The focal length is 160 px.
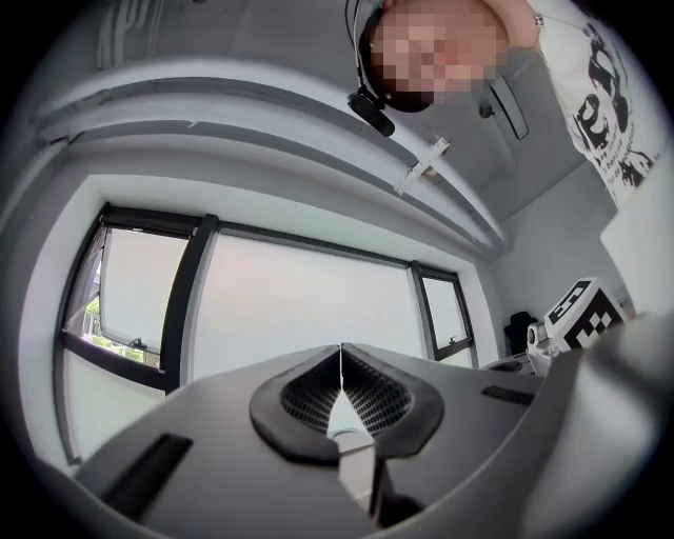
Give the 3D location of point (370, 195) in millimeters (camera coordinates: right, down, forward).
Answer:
(222, -517, 1053)

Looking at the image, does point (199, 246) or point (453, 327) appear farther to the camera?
point (453, 327)

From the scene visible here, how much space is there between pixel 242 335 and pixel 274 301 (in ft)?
0.805

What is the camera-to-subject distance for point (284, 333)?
0.800 meters

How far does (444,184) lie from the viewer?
0.994m

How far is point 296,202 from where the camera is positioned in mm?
768

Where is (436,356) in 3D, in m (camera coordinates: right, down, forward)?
(0.812, 0.733, 1.102)

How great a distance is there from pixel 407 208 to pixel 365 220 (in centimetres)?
47.6

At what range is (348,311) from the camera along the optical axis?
1.030m

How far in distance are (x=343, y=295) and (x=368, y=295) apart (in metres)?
0.206

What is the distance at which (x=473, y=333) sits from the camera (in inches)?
59.29

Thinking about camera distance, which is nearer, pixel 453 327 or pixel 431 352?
pixel 431 352

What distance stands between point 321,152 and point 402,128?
17.18 inches

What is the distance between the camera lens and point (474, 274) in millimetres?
1631

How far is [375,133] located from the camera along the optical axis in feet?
2.247

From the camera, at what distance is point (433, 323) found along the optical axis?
123.4 cm

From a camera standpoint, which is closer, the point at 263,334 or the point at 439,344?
the point at 263,334

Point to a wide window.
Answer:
[294,305]
